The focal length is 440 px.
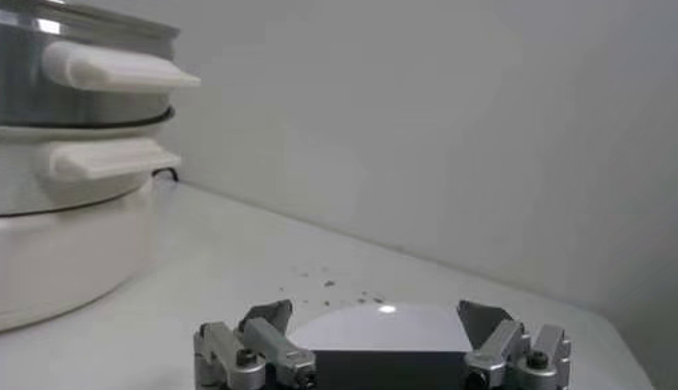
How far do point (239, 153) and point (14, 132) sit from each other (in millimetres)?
389

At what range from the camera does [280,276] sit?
467mm

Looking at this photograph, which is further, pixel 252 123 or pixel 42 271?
pixel 252 123

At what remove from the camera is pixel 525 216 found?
535mm

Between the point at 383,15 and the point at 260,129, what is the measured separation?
0.736 ft

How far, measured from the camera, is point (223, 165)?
2.143 ft

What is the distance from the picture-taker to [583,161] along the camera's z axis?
500 mm

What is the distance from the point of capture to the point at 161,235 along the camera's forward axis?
0.50 metres

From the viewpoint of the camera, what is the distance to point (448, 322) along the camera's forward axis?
0.41m

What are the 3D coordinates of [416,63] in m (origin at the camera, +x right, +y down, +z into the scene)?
(0.094, -0.160, 0.536)

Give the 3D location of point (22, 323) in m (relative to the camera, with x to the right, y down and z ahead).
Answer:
(-0.217, 0.088, 0.304)

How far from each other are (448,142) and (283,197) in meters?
0.24

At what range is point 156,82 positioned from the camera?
287mm

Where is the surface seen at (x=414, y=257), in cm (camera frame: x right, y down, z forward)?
(10.3, 8.6, 59.2)

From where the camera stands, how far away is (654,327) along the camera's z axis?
517 millimetres

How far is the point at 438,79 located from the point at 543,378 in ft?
1.45

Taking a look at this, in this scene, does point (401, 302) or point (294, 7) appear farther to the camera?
point (294, 7)

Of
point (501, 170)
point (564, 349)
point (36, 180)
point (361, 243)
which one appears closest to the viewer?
point (564, 349)

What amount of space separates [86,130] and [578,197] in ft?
1.65

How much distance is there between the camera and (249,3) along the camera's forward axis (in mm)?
601

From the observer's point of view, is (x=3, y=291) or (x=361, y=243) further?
(x=361, y=243)

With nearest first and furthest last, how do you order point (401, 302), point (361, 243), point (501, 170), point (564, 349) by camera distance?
point (564, 349)
point (401, 302)
point (501, 170)
point (361, 243)

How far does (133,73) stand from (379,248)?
0.40 m
